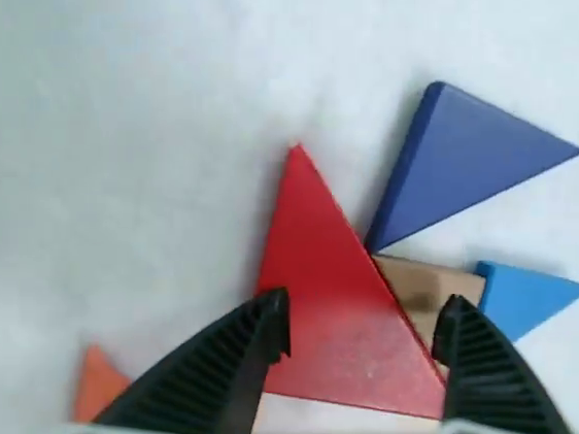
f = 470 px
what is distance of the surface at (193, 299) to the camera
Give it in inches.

5.3 in.

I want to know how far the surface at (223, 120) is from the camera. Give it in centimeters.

12.0 cm.

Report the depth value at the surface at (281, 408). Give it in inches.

5.8 in.

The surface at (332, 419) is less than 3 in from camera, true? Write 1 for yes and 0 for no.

0

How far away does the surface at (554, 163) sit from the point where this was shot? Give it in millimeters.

130 mm.

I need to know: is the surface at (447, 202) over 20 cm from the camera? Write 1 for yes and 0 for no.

0

